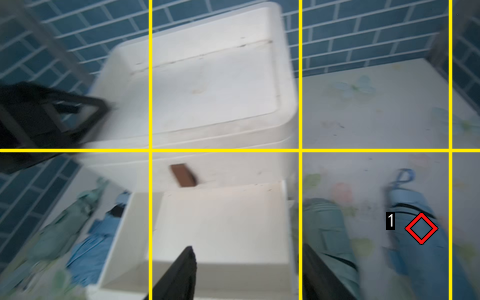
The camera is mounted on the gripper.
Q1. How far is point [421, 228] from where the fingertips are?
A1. Looks like 32.3 cm.

